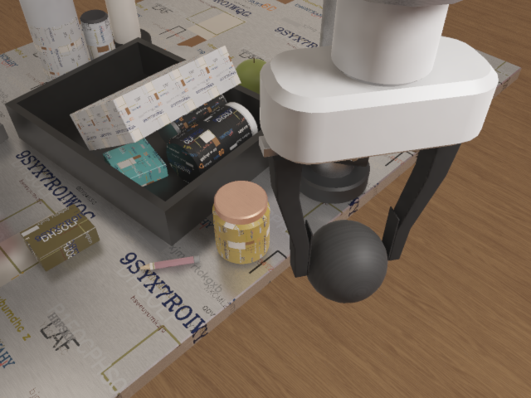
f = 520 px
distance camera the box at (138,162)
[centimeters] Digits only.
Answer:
85.2
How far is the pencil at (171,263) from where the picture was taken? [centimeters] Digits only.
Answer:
73.3
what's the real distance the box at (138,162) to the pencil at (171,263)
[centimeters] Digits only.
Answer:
20.7
